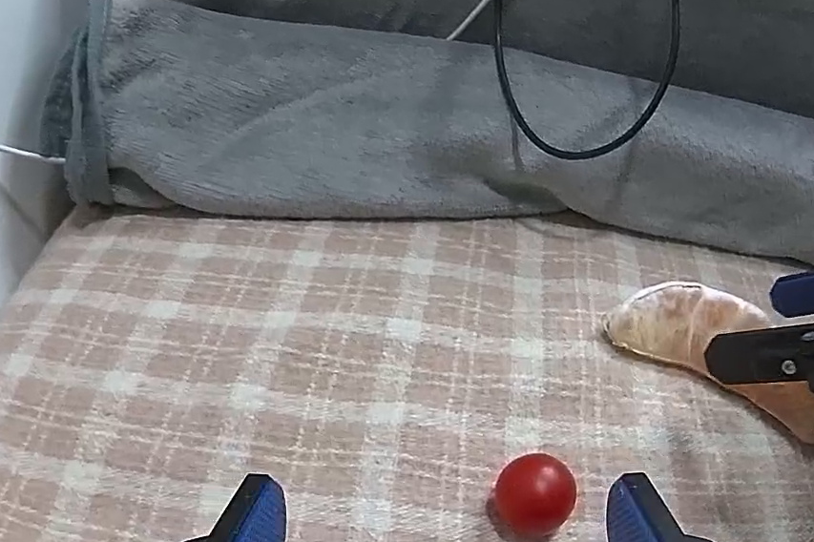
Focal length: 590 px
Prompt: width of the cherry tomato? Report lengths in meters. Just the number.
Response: 0.026

